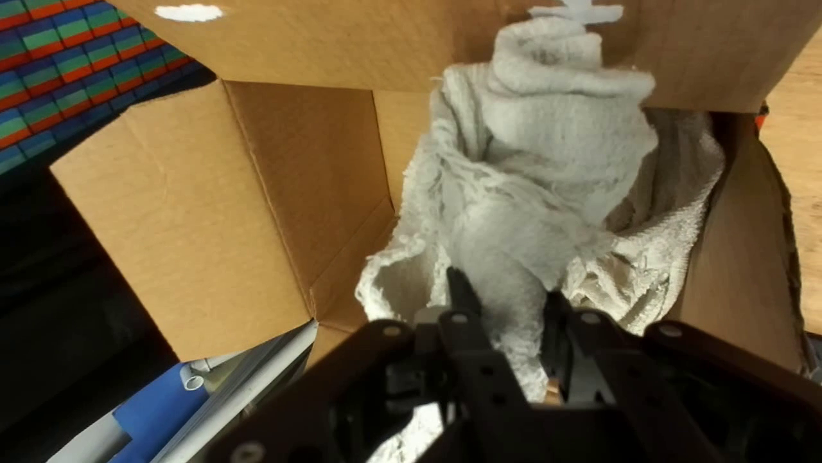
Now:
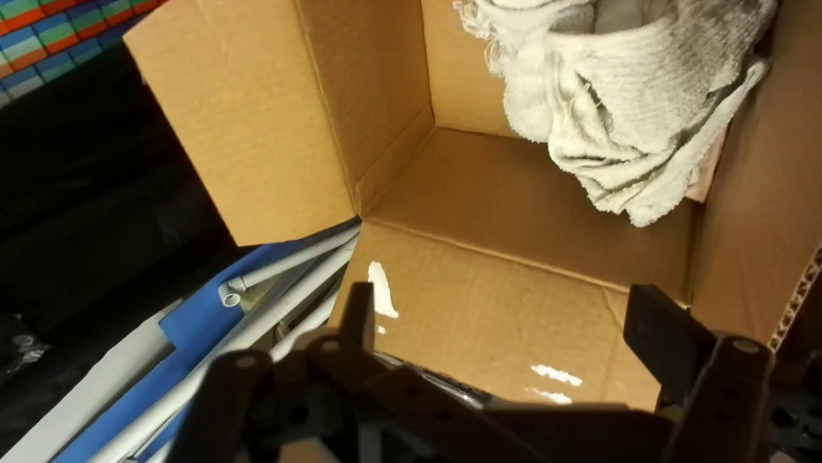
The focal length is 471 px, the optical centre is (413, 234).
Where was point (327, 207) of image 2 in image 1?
[279, 314]
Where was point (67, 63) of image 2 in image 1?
[18, 157]
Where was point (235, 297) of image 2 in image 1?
[198, 379]
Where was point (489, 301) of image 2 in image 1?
hidden
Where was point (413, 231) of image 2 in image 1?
hidden
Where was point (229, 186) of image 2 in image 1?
[170, 303]
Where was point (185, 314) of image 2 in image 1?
[143, 402]
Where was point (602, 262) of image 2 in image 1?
hidden
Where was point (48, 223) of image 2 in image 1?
out of view
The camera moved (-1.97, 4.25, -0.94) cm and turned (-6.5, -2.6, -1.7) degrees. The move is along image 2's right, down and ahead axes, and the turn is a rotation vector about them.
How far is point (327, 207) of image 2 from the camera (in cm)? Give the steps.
Match in image 1: (279, 314)
Lens distortion: small
Corrected for the turn = (279, 314) rotated by (6.5, 2.6, 1.7) degrees = (302, 256)
Parallax in y = 256 - 207 = 49 px
Pixels from centre = 256 - 234 = 22 px
Depth = (focal length * move down - pixels from centre * move ahead) / parallax = (471 * 4.25 - 22 * (-0.94)) / 49 = (2001.75 - (-20.68)) / 49 = 2022.43 / 49 = 41.3 cm
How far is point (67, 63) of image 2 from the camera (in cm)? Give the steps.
Match in image 1: (18, 157)
Lens distortion: small
Corrected for the turn = (18, 157) rotated by (6.5, 2.6, 1.7) degrees = (47, 93)
Parallax in y = 93 - 63 = 30 px
Pixels from centre = 93 - 234 = -141 px
Depth = (focal length * move down - pixels from centre * move ahead) / parallax = (471 * 4.25 - (-141) * (-0.94)) / 30 = (2001.75 - 132.54) / 30 = 1869.21 / 30 = 62.3 cm
